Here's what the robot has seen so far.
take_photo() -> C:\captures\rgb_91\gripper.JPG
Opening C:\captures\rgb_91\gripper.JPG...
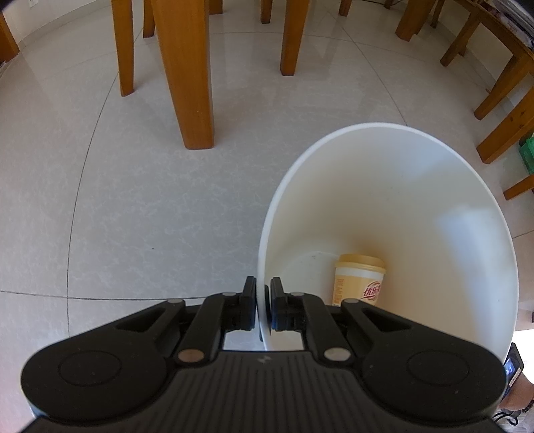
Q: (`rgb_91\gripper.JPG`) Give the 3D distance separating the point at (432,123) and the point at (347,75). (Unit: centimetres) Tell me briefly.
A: Roughly 32.1 cm.
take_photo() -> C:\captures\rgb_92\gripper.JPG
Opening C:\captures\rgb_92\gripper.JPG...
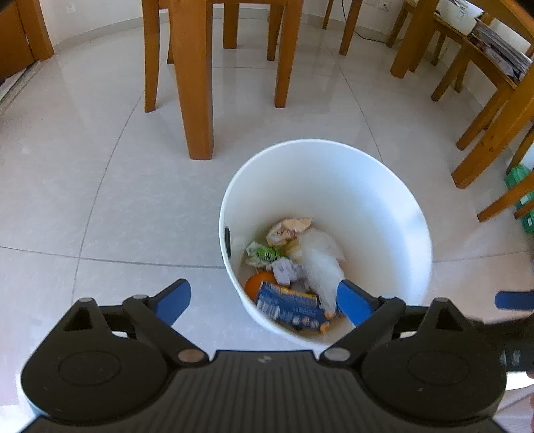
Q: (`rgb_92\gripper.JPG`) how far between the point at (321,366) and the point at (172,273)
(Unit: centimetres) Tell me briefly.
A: I'd say 39.7 cm.
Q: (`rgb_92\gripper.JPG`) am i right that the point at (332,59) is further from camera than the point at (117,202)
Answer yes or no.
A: yes
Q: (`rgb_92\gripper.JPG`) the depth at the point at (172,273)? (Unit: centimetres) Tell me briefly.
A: Roughly 37.4 cm.
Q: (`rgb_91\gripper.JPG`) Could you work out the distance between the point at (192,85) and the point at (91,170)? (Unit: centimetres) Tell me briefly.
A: I'd say 31.3 cm.
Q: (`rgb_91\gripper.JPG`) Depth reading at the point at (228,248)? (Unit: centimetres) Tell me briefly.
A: It's roughly 32.1 cm from the lens.
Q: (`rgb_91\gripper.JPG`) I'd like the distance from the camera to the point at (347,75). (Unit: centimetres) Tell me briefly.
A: About 47.7 cm.
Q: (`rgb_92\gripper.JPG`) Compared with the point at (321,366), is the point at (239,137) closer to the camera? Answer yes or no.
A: no
